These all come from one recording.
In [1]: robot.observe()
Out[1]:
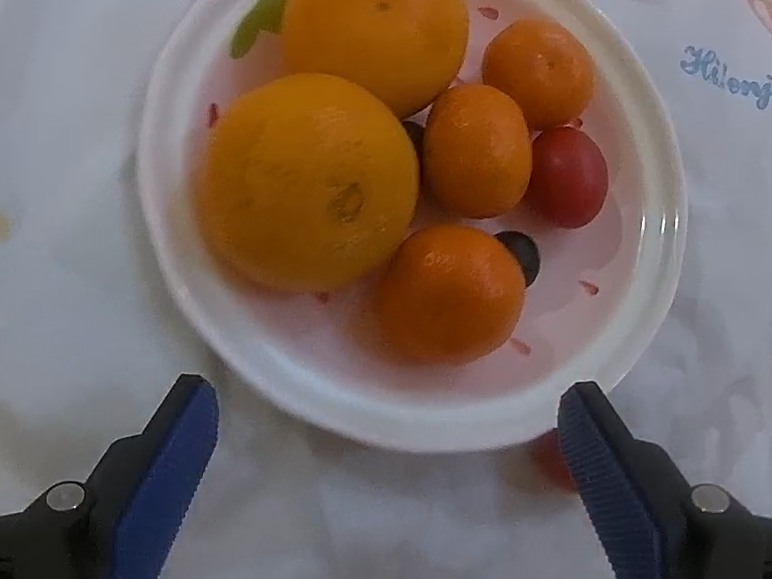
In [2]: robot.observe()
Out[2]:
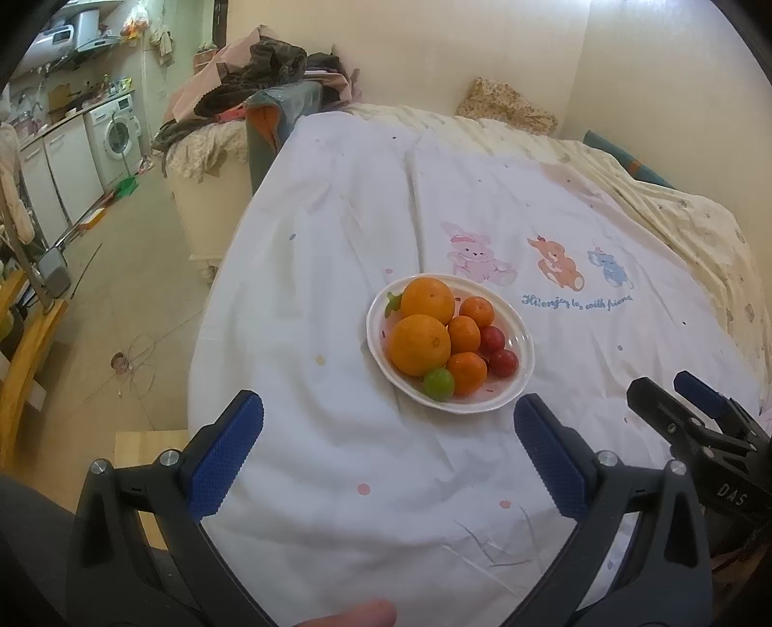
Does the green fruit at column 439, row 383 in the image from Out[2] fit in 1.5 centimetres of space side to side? no
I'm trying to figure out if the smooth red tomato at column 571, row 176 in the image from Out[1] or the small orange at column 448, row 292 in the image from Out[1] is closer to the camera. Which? the small orange
